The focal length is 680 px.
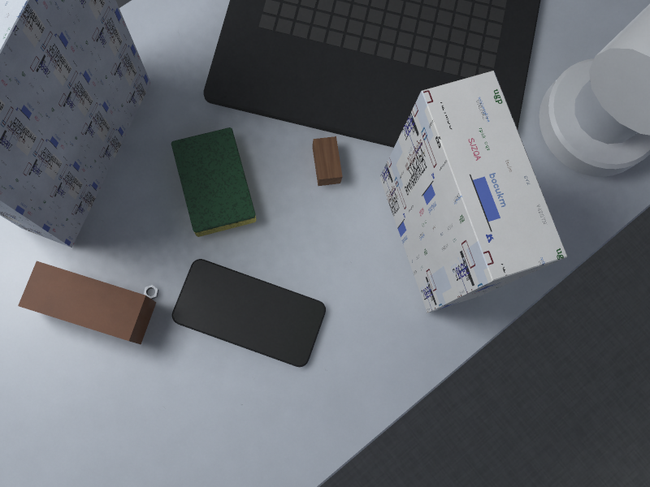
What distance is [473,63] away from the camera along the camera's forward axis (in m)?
0.750

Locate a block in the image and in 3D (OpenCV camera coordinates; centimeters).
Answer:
(327,161), at (0.2, -8.6, 70.3)

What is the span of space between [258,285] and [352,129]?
0.638 ft

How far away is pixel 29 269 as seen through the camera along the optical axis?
0.684 m

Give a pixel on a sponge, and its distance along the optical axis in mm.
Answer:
[214,182], 688 mm

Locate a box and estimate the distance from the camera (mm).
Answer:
(467, 195), 498 mm

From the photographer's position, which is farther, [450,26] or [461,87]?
[450,26]

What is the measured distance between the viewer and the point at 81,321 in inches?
24.51

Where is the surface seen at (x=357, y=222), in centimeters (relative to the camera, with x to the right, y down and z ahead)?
(3.4, -2.2, 71.6)

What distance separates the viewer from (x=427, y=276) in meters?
0.655

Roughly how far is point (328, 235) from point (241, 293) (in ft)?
0.358

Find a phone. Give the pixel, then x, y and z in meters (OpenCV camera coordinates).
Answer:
[249,312], at (-0.077, 0.070, 0.681)

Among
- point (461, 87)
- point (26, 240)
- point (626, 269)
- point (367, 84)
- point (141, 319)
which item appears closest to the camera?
point (461, 87)

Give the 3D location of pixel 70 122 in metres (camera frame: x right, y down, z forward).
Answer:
(-0.218, -0.104, 0.579)

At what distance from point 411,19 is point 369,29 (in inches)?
1.96

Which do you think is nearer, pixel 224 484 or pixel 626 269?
pixel 224 484

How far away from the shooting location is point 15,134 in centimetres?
49.9

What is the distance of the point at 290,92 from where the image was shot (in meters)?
0.729

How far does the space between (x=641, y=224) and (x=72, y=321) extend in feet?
4.279

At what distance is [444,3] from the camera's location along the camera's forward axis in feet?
2.500

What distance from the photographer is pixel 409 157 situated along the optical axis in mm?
597
